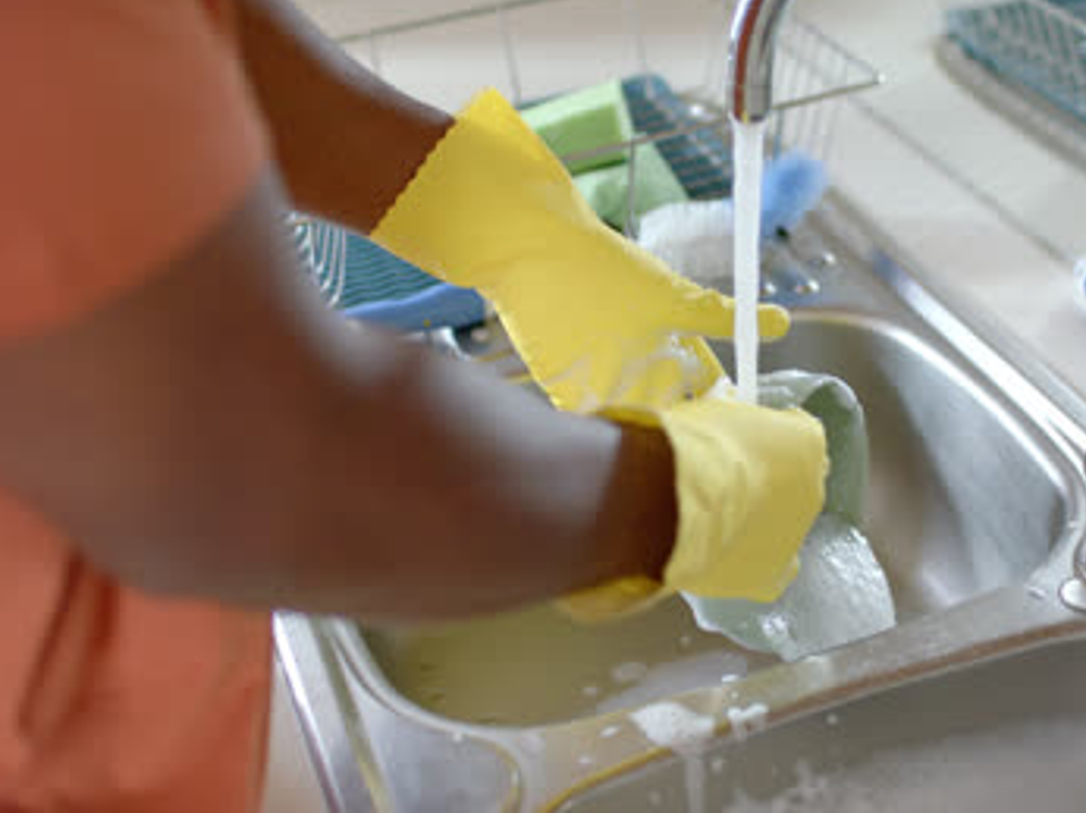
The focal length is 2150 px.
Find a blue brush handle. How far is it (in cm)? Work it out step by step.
Location: (425, 309)
Edges: (346, 315), (481, 306)
Apparent size = √((481 − 346)² + (315 − 306)²) = 135 px
True size ≈ 9.8 cm
Depth = focal length × true size ÷ apparent size = 2150 × 9.8 ÷ 135 = 156.1 cm
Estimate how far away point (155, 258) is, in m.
0.839
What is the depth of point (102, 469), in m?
0.842
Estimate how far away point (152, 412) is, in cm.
84.1
